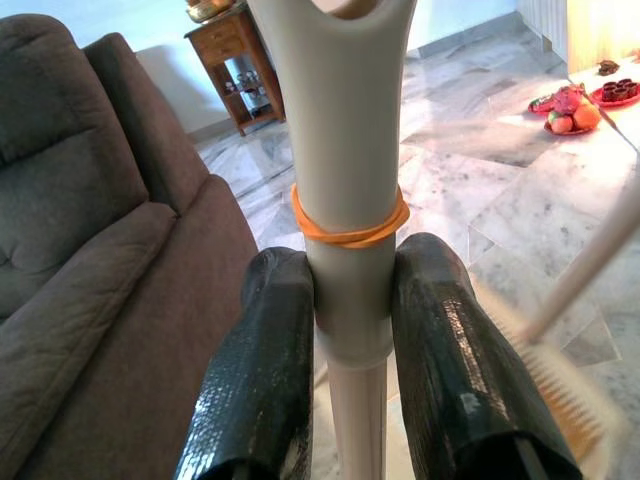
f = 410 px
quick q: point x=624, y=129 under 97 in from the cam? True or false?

True

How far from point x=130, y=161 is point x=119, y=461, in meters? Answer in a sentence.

Taking depth into account, point x=119, y=461 and point x=130, y=161 are 0.586 m apart.

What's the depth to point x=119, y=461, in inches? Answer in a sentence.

Looking through the camera, point x=119, y=461 is about 25.3 in away.

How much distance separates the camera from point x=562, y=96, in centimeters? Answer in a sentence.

The distance between the lens and point x=562, y=96 is 142.4 cm.

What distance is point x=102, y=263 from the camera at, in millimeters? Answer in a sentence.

The camera is separated from point x=102, y=263 by 776 mm.

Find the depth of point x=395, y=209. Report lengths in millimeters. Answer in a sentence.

The z-distance from the camera to point x=395, y=209 is 83 mm.

